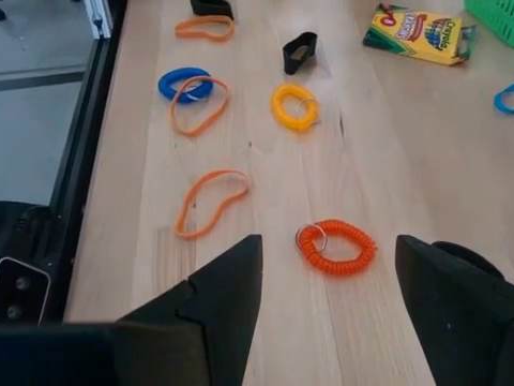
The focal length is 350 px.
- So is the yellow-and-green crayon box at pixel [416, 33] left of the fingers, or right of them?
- right
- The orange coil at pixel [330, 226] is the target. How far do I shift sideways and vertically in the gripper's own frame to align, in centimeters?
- right 1.1 centimeters, then down 6.5 centimeters
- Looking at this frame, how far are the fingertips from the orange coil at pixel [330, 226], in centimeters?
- 16.3 centimeters
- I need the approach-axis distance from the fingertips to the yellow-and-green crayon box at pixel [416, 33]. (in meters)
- 0.323 meters
